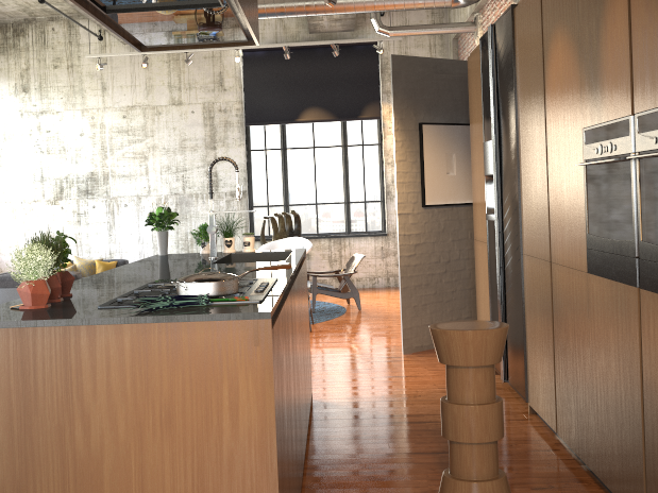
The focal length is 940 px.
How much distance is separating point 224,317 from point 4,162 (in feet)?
49.2

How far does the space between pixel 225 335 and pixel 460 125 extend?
292 inches

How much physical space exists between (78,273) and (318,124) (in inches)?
249

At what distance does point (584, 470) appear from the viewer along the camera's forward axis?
18.7ft

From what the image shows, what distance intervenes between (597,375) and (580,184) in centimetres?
106

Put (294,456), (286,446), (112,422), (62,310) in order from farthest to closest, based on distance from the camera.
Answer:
(294,456) → (286,446) → (62,310) → (112,422)

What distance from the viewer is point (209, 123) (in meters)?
17.1

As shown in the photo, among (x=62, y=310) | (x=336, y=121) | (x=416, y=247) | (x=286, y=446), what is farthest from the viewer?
(x=336, y=121)

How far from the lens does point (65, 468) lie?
348 centimetres

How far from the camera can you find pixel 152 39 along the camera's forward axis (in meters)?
4.80

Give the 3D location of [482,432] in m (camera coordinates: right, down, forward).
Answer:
(0.78, 0.95, 4.89)

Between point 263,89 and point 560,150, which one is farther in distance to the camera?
point 263,89

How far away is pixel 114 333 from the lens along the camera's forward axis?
345 centimetres

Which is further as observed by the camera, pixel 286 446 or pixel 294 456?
pixel 294 456

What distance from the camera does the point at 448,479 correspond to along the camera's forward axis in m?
4.99

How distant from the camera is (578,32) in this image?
5.26 metres

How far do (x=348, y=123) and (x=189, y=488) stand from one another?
1414 cm

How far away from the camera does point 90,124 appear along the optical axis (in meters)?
17.2

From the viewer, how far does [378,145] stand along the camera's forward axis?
1724 cm

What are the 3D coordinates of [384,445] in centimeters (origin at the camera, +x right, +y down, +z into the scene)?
(36, 133, 635)

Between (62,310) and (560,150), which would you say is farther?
(560,150)

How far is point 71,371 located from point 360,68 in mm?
14150

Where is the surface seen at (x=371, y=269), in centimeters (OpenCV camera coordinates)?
(77, 41, 1726)
